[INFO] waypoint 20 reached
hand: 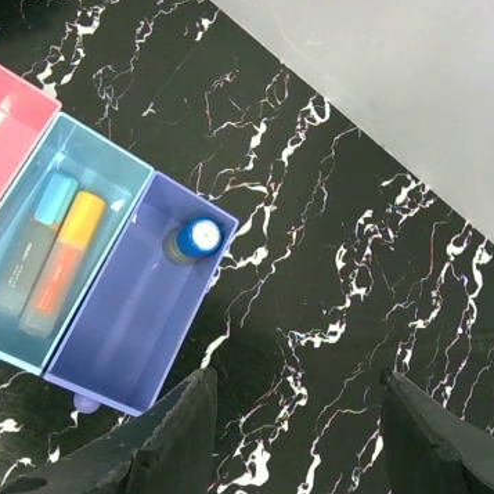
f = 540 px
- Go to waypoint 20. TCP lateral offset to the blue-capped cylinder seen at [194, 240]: 8 cm left.
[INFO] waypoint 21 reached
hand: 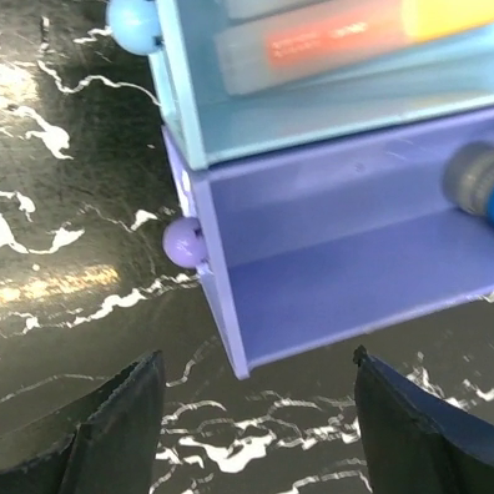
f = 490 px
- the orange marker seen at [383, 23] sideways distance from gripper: 5 cm right.
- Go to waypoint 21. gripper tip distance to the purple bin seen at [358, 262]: 9 cm.
